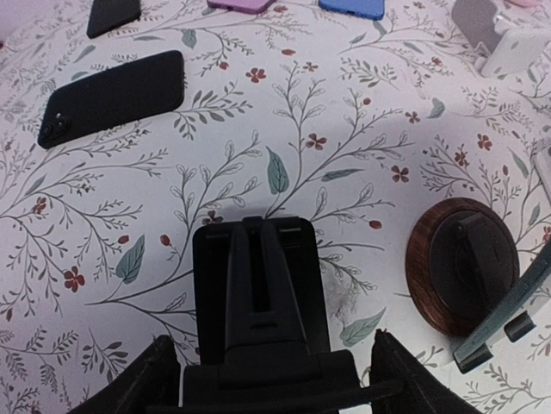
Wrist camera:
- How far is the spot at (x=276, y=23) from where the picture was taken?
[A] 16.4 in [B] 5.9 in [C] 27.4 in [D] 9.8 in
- D
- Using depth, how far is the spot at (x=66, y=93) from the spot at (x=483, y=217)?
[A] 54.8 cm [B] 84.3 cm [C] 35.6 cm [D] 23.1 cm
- C
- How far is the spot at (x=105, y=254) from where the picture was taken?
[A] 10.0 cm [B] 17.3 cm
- B
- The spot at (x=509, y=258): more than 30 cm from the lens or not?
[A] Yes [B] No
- B
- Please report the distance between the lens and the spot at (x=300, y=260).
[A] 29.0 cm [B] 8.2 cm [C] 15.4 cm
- C
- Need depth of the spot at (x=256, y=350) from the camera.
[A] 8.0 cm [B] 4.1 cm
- A
